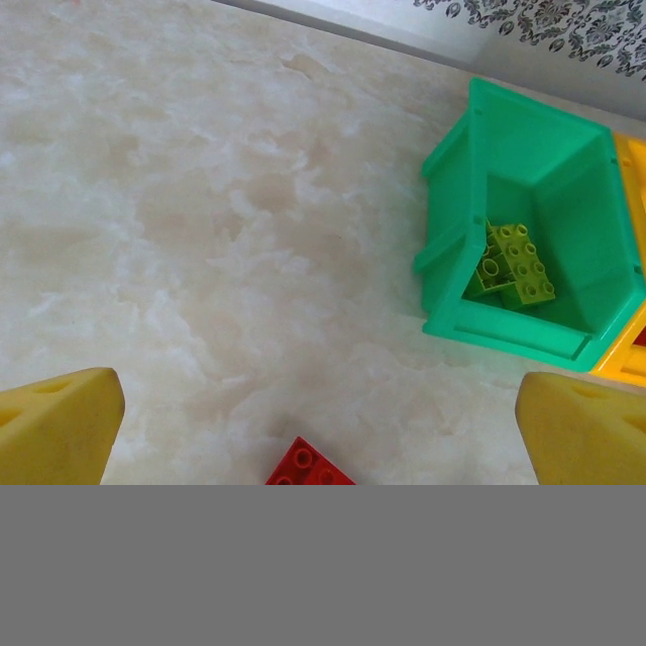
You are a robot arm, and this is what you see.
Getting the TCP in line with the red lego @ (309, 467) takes 0.005 m to the left and 0.125 m down.
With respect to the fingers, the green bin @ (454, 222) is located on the right.
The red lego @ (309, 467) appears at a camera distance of 0.209 m.
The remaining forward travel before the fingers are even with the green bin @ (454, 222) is 0.173 m.
